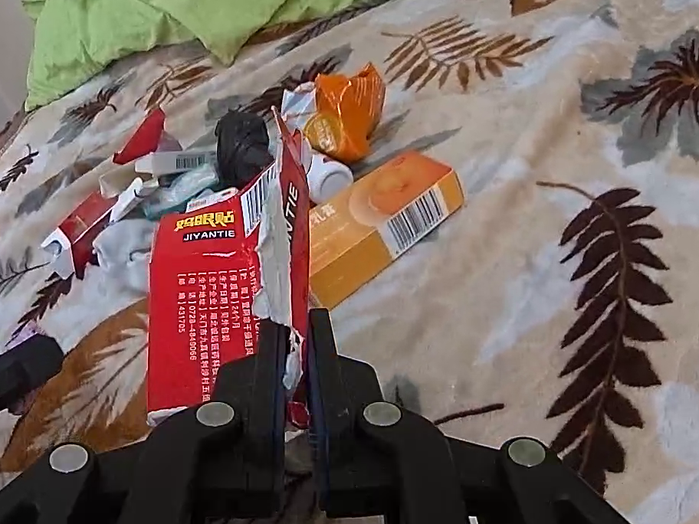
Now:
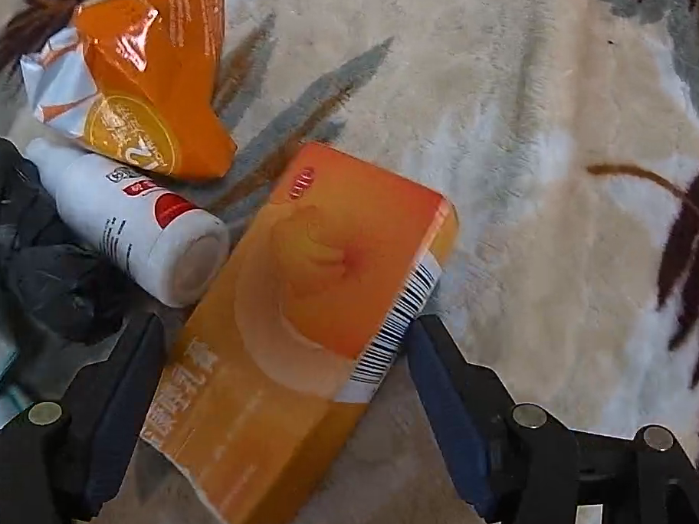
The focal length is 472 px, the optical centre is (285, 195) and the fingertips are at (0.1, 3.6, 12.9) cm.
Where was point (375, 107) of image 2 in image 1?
[441, 152]
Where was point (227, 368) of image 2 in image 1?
[337, 215]
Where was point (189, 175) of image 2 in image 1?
[345, 156]
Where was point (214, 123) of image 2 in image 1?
[365, 143]
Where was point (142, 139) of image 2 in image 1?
[328, 136]
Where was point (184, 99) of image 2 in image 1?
[352, 125]
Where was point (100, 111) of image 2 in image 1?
[314, 121]
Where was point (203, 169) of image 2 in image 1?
[353, 154]
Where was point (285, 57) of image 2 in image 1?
[407, 127]
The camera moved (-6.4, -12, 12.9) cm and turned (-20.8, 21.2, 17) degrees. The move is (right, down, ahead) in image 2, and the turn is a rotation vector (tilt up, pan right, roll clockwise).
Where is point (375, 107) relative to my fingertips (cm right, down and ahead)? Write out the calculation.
Same point in image 1: (441, 152)
Lens distortion: small
Without the rotation = (441, 152) rotated by (20.8, -21.2, -17) degrees = (221, -50)
Disparity in y = -50 - 107 = -157 px
Pixels from centre = -50 - 195 = -245 px
Depth = (focal length * move down - pixels from centre * move ahead) / disparity = (472 * (-12) - (-245) * 12.9) / (-157) = (-5664 - (-3160.5)) / (-157) = -2503.5 / (-157) = 15.9 cm
Right of the camera = (x - centre x) * depth / focal length = (375 - 285) * 15.9 / 472 = 3.0 cm
Down from the camera = (y - centre y) * depth / focal length = (107 - 195) * 15.9 / 472 = -3.0 cm
From the fingertips = (right, down, depth) - fingertips = (3.0, -3.0, 15.9) - (0.1, 3.6, 12.9) = (2.9, -6.6, 3.0) cm
Would the fingertips close on that exact spot? no
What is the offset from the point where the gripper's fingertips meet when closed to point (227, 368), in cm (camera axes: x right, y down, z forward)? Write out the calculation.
Same point in image 1: (337, 215)
Lens distortion: small
Without the rotation = (337, 215) rotated by (20.8, -21.2, -17) degrees = (134, 47)
Disparity in y = 47 - 368 = -321 px
Pixels from centre = 47 - 195 = -148 px
Depth = (focal length * move down - pixels from centre * move ahead) / disparity = (472 * (-12) - (-148) * 12.9) / (-321) = (-5664 - (-1909.2)) / (-321) = -3754.8 / (-321) = 11.7 cm
Right of the camera: about -1.5 cm
Down from the camera: about 4.5 cm
From the fingertips = (right, down, depth) - fingertips = (-1.5, 4.5, 11.7) - (0.1, 3.6, 12.9) = (-1.6, 0.9, -1.2) cm
Would the fingertips close on that exact spot? yes
